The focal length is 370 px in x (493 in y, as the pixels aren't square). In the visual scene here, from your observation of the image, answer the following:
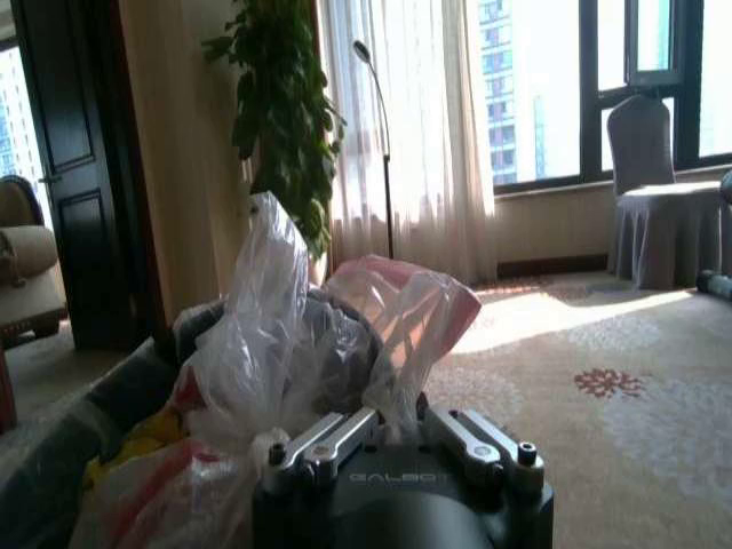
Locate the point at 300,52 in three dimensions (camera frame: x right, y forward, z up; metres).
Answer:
(-0.428, 2.289, 1.070)

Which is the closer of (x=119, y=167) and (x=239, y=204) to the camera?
(x=119, y=167)

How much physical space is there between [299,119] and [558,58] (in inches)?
77.40

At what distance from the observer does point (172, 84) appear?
7.463ft

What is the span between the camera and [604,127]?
273.2 cm

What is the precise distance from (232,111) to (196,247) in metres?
0.789

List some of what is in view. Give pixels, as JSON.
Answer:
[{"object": "bag", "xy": [286, 337]}]

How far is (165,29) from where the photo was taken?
7.295 feet

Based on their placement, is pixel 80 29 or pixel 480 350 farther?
pixel 80 29

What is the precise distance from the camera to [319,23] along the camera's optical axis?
9.708ft

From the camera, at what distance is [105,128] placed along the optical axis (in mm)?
2250

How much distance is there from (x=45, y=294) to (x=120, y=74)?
5.814 feet

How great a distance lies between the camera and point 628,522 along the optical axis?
783mm

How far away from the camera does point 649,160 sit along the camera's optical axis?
8.113 ft

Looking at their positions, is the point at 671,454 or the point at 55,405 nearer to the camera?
the point at 671,454

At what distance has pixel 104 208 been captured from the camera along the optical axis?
2.325m

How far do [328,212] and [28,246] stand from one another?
7.937 ft

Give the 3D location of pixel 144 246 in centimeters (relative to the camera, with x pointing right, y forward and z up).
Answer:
(-144.0, 236.5, 17.4)
